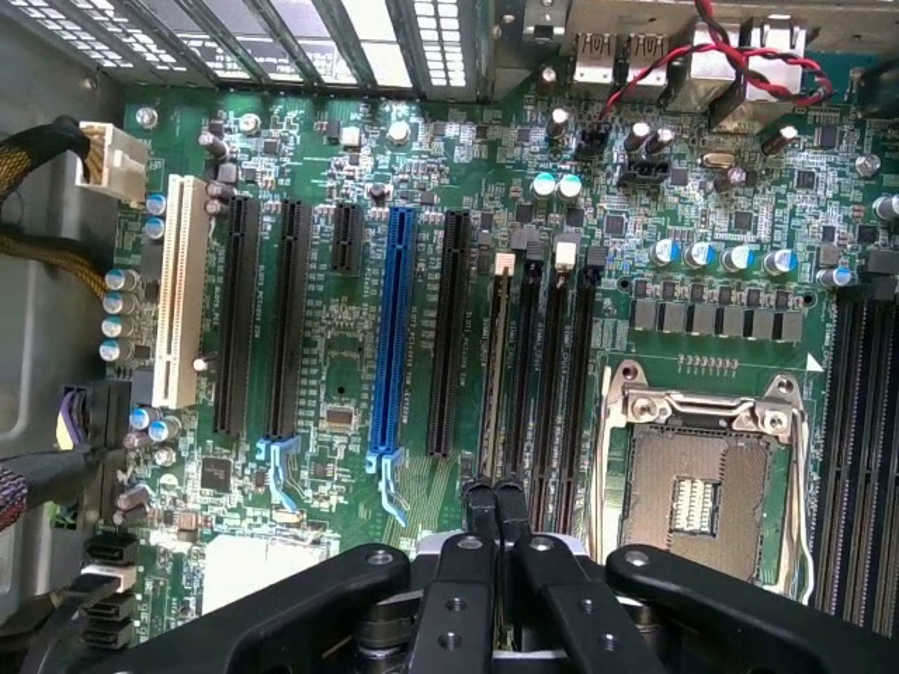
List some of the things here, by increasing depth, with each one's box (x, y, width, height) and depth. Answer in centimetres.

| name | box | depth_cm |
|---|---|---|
| black PCIe slot | [480, 256, 34, 221] | 19.3 |
| silver capacitor | [872, 194, 27, 28] | 19.4 |
| white power connector | [74, 121, 75, 87] | 19.7 |
| green motherboard | [125, 55, 774, 585] | 19.7 |
| white PCI slot | [152, 174, 57, 235] | 19.9 |
| black PCIe slot | [427, 211, 44, 247] | 20.0 |
| blue PCIe slot | [365, 208, 51, 319] | 20.1 |
| black RAM slot | [332, 204, 30, 71] | 20.1 |
| black PCIe slot | [531, 270, 39, 261] | 20.1 |
| black PCIe slot | [555, 268, 43, 266] | 20.2 |
| black PCIe slot | [503, 251, 39, 226] | 20.2 |
| silver capacitor | [198, 131, 31, 28] | 20.3 |
| black PCIe slot | [267, 201, 45, 236] | 20.4 |
| black PCIe slot | [214, 195, 46, 240] | 20.7 |
| silver capacitor | [104, 268, 36, 24] | 20.8 |
| silver capacitor | [103, 291, 35, 24] | 20.8 |
| silver capacitor | [101, 316, 35, 22] | 20.8 |
| silver capacitor | [147, 416, 34, 26] | 20.9 |
| silver capacitor | [115, 484, 37, 27] | 21.3 |

